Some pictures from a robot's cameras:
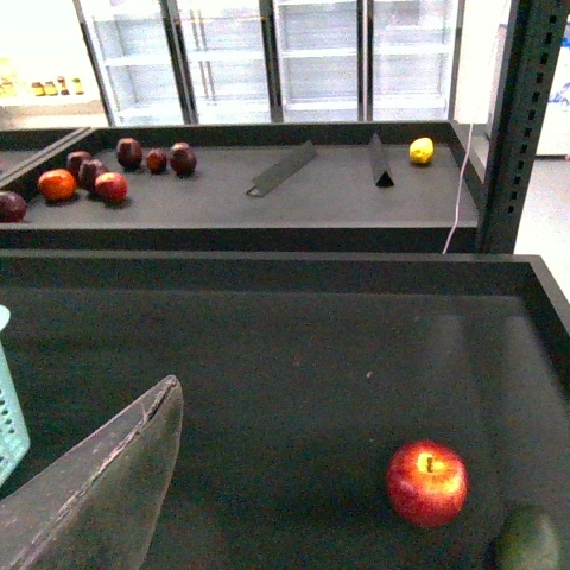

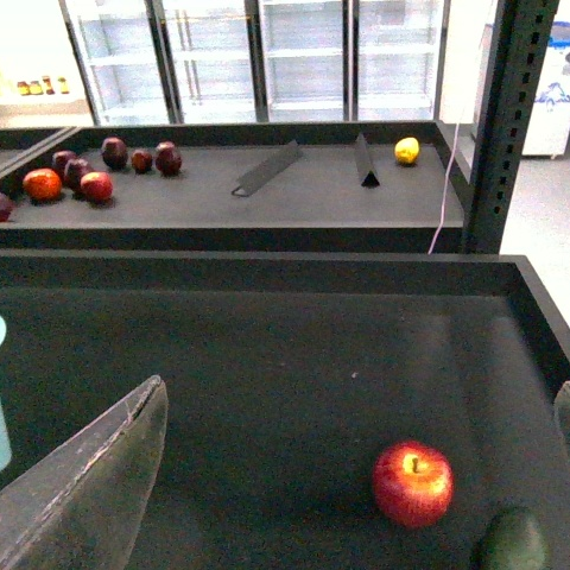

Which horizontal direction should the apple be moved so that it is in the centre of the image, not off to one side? left
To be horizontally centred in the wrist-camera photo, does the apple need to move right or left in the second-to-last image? left
